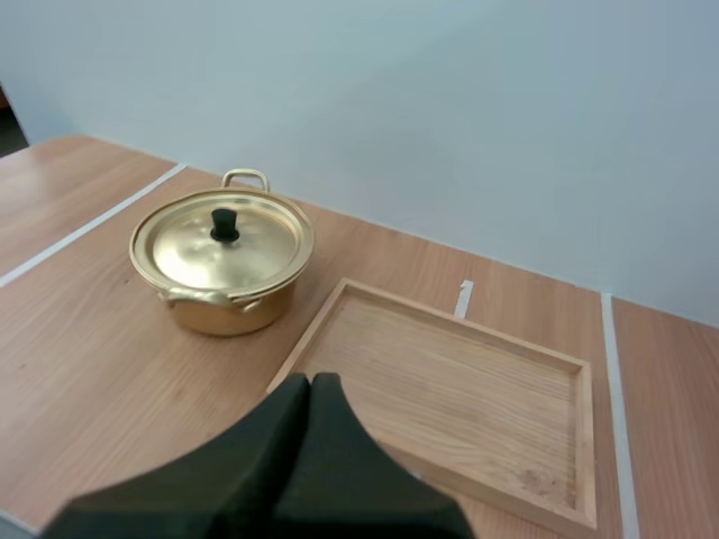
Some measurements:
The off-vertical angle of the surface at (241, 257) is 83°.
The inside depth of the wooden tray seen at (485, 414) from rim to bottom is 1.6 cm.
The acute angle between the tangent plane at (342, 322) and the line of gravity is 89°.
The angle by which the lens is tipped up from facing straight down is 50°.
